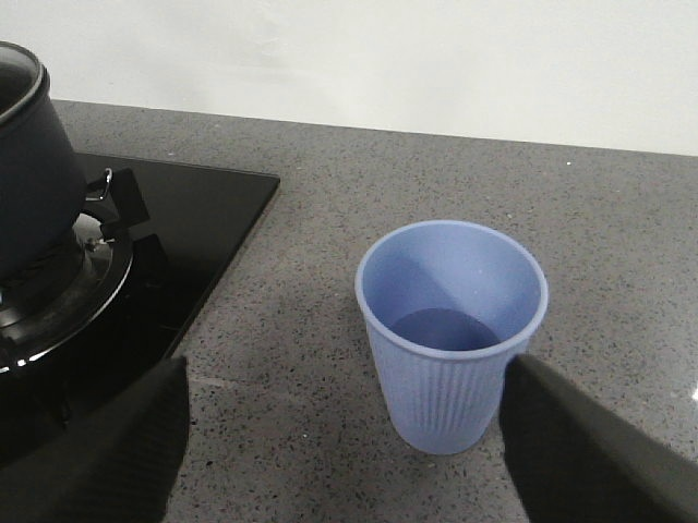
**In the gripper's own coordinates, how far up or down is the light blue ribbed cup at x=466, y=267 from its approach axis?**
Down 34 mm

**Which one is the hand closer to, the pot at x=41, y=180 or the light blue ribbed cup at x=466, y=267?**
The light blue ribbed cup

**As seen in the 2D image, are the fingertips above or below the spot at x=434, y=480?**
Above

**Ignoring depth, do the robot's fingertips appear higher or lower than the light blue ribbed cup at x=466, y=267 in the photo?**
Lower

